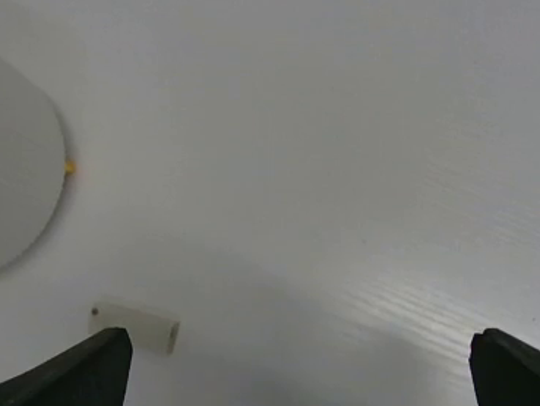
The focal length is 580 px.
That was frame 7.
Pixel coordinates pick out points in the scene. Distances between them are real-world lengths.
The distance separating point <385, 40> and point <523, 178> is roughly 12.1 centimetres.
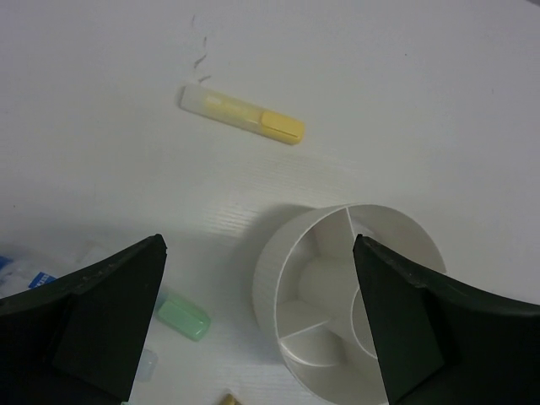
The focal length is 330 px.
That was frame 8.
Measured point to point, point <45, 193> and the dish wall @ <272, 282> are 19.7 centimetres apart.
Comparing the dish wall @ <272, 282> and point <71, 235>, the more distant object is point <71, 235>.
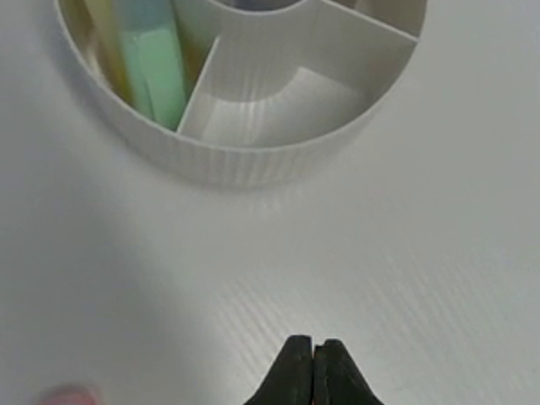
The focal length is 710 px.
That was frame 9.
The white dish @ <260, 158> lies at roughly 27.7 centimetres from the camera.
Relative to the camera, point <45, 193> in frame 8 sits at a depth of 26.4 centimetres.
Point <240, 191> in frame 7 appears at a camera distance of 36.4 centimetres.
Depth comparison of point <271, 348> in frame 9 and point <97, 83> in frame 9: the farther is point <271, 348> in frame 9.
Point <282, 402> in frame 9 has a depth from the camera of 10.4 centimetres.
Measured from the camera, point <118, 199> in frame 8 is 28.0 centimetres away.
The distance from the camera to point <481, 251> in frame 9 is 36.5 centimetres.
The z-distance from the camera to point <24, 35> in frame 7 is 42.3 centimetres.
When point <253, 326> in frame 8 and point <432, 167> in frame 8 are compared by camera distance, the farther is point <432, 167> in frame 8.
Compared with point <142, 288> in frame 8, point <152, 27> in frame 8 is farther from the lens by 17.3 centimetres.
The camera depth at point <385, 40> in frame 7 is 36.9 centimetres.
